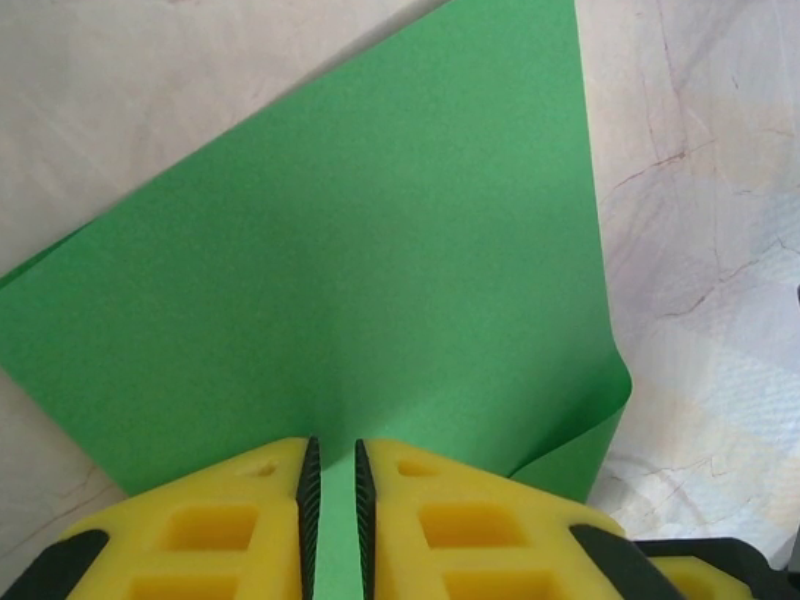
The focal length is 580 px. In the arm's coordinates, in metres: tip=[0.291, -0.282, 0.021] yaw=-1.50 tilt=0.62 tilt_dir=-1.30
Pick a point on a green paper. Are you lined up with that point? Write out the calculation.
Green paper: pixel (371, 263)
Spot straight below the gripper: (325, 457)
Error right in the image ≈ 0.008 m
Error up in the image ≈ 0.033 m
Image right, in the arm's axes = (cos(yaw), sin(yaw)) = (cos(-1.50), sin(-1.50)) = (0.071, -0.997)
Image up, in the arm's axes = (-sin(yaw), cos(yaw)) = (0.997, 0.071)
Move = error right * image right + error up * image up = 0.008 * (0.071, -0.997) + 0.033 * (0.997, 0.071) = (0.033, -0.006) m
Goal = tip + move = (0.291, -0.282) + (0.033, -0.006) = (0.324, -0.288) m
Distance to move = sqrt(0.033^2 + (-0.006)^2) = 0.034 m
Lined up (within 0.02 m)? 0.034 >= 0.02, so no
